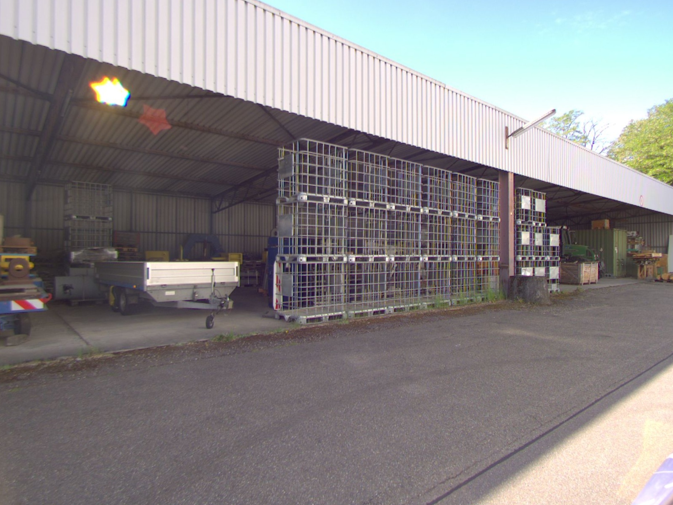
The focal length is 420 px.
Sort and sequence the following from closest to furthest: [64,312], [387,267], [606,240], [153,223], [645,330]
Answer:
[645,330]
[64,312]
[387,267]
[153,223]
[606,240]

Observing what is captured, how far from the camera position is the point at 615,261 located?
2453cm

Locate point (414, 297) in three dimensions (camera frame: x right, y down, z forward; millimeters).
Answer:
(1915, 1062, 10271)

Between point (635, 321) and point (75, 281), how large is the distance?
13006mm

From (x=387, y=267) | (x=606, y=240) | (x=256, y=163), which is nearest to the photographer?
(x=387, y=267)

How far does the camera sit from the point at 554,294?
14.0 metres

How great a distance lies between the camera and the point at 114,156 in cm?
1514

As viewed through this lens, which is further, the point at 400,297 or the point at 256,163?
the point at 256,163

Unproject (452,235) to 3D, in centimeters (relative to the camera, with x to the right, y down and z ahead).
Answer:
(348, -47, 1246)

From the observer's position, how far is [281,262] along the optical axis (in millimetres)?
9201

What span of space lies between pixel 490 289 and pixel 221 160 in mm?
10633

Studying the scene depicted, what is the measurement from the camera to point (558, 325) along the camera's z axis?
8295 mm

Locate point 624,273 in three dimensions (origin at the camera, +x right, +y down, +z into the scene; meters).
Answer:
(17.52, 1.24, 25.19)

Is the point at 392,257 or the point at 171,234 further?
the point at 171,234

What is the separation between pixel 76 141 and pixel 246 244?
10.8 meters

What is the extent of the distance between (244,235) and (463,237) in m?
14.3

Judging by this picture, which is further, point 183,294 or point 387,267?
point 387,267

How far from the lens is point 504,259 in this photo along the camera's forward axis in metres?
13.2

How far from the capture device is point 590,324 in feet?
27.5

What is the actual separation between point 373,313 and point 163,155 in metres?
10.4

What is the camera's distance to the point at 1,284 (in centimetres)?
649

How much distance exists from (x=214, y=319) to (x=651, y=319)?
9231mm

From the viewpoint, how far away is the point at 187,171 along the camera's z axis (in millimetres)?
17291
